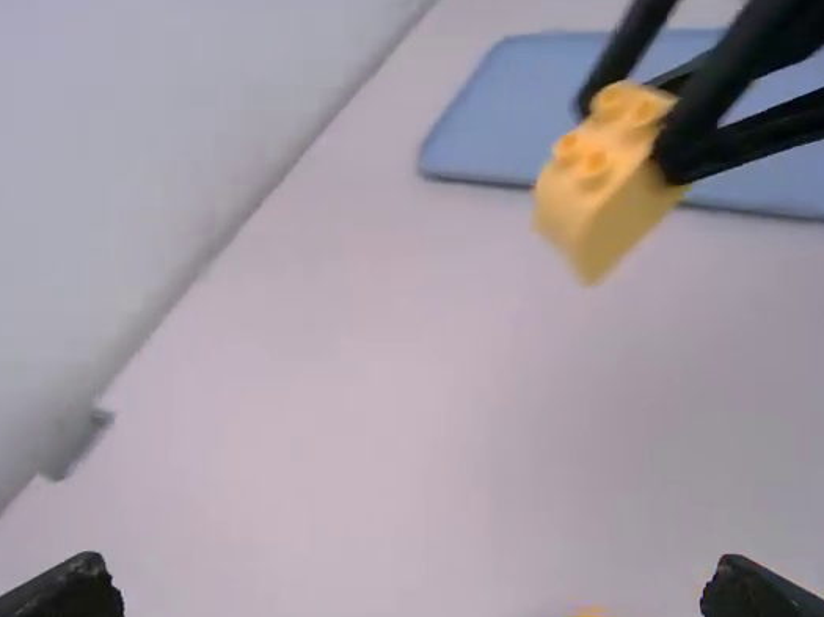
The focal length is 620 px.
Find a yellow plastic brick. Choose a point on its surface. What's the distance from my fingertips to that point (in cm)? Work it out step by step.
Where the fingertips would meet: pixel (407, 589), depth ≈ 9.5 cm
Yellow plastic brick: pixel (601, 195), depth ≈ 15.2 cm
Ahead = object depth - fingertip depth = 15.2 - 9.5 = 5.7 cm
Right of the fingertips ≈ 4.9 cm
Down from the fingertips ≈ -7.7 cm
Total distance = √(ahead² + right² + down²) = √(5.7² + 4.9² + (-7.7)²) = 10.8 cm
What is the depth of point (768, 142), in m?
0.15
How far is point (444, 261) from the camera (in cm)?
51.4
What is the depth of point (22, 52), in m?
0.42
